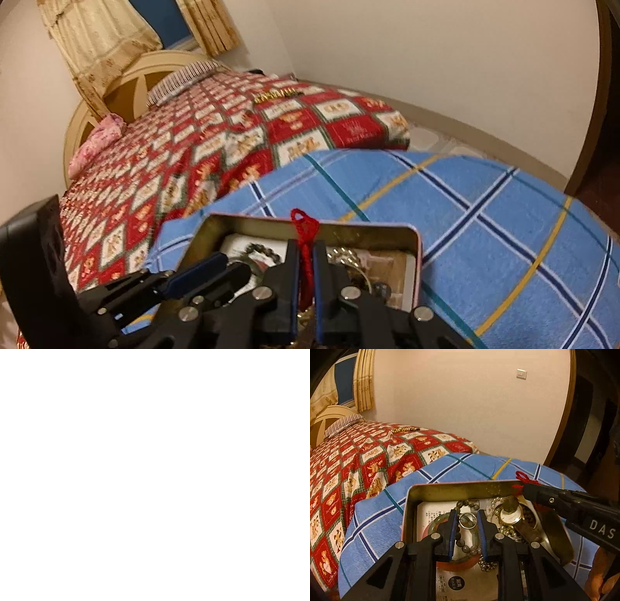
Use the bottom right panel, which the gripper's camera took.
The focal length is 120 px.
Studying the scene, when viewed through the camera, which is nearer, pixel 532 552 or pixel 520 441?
pixel 532 552

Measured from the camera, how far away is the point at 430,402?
1.210 metres

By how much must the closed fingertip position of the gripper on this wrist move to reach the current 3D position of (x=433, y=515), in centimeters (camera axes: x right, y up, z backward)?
(-4.5, -1.2, -3.0)

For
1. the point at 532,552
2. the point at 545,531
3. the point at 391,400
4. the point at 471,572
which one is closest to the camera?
the point at 532,552

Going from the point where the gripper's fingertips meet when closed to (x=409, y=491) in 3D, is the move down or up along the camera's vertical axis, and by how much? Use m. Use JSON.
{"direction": "up", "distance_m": 0.023}

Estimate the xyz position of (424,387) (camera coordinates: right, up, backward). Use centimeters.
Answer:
(-53.5, 121.9, -109.5)

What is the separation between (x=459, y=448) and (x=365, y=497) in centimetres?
30.2

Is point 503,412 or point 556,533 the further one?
point 503,412

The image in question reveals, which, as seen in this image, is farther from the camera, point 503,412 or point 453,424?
point 453,424

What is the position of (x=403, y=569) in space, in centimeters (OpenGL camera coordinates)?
(-3.7, -5.1, -4.9)

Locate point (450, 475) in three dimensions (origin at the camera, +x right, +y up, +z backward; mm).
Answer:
(-29, 13, -219)

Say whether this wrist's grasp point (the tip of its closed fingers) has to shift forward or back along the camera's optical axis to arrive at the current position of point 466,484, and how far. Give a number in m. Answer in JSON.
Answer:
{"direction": "forward", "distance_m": 0.028}

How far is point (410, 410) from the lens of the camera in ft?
4.674

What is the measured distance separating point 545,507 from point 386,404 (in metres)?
2.366

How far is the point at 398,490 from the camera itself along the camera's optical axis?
7.02 inches

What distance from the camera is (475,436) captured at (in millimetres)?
1250

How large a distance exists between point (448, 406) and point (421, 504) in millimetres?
1351

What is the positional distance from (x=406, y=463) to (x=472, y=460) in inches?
6.13

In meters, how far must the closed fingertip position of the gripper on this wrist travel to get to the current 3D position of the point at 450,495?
0.050

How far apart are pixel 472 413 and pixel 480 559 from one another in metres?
1.261

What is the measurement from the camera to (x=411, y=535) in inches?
4.77

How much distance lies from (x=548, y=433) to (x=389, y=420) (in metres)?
2.367

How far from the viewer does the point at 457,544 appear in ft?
0.377

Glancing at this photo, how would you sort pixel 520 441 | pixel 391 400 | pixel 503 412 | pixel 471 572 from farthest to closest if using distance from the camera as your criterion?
pixel 391 400, pixel 520 441, pixel 503 412, pixel 471 572

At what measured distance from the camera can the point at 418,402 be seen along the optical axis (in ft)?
4.210

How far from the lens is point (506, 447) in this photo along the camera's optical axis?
3.778 ft

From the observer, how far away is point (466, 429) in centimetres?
124.5
